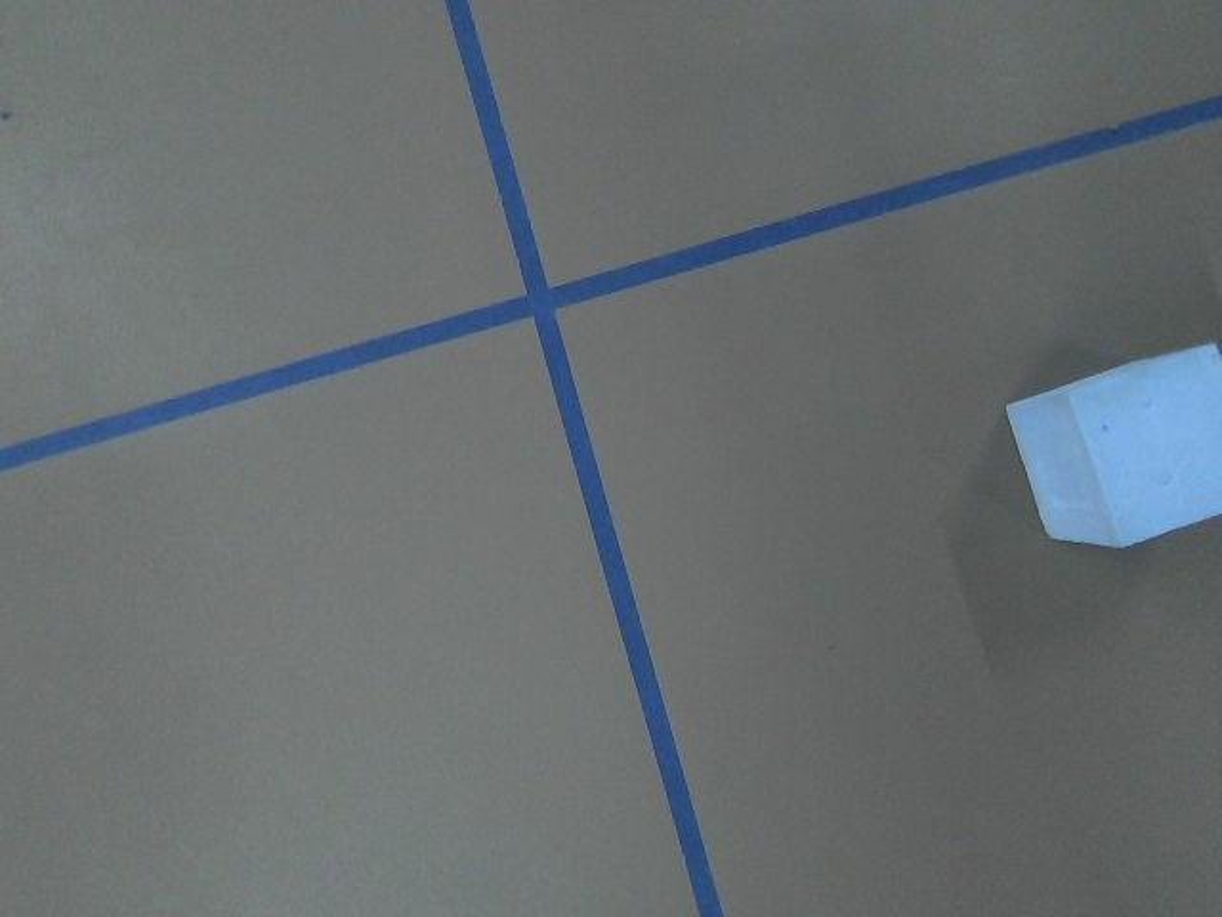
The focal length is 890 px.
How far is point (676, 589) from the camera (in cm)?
39.9
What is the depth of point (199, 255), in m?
0.41
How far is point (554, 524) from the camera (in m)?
0.40
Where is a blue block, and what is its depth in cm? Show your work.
Location: (1121, 444)
Endpoints: (1110, 372), (1162, 531)
Size in the image = √((1162 − 1110)² + (531 − 372)²) = 167 px
Physical size ≈ 6.4 cm
Depth = focal length × physical size ÷ size in the image = 890 × 6.4 ÷ 167 = 34.1 cm
